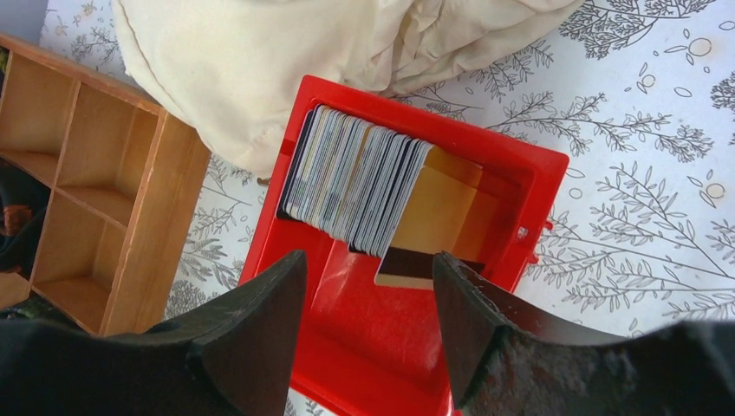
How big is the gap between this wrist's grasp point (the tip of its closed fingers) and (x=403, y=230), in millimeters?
20

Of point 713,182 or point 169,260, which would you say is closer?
point 713,182

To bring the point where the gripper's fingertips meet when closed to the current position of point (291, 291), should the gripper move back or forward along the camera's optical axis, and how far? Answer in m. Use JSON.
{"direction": "back", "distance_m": 0.029}

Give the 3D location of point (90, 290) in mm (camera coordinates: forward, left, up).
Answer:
(312, 236, -66)

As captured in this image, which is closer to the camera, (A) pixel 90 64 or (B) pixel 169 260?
(B) pixel 169 260

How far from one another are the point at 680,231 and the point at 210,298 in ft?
1.01

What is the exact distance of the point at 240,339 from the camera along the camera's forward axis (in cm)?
7.6

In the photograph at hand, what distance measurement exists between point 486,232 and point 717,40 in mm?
145

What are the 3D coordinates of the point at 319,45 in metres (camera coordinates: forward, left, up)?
(0.215, 0.030, 0.096)

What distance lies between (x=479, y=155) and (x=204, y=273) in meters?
0.24

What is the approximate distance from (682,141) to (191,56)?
0.27 meters

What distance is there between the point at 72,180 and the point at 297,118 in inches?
9.00

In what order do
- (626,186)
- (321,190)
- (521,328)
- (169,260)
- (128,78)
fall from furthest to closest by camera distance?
(128,78) > (169,260) > (626,186) > (321,190) > (521,328)

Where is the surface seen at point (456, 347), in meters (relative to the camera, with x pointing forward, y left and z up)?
(0.109, -0.025, -0.040)

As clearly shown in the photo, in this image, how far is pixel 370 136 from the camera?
162 mm

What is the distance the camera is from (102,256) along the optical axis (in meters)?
0.33

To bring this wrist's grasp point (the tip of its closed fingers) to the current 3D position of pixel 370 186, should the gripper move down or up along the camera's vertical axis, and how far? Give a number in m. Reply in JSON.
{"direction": "up", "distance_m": 0.029}

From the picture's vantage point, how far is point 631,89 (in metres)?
0.20

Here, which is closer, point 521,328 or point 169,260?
point 521,328

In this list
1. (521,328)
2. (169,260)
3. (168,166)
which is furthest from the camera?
(169,260)

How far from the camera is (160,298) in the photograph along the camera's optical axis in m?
0.30

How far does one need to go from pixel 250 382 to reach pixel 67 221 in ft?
1.00

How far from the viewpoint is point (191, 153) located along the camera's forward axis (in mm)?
271

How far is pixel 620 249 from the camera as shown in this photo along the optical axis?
0.20m

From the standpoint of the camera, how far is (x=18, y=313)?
268 mm

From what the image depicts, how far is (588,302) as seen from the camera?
205mm

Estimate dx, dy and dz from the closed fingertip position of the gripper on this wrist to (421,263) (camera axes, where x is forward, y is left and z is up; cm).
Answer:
(2.3, -2.4, -0.5)
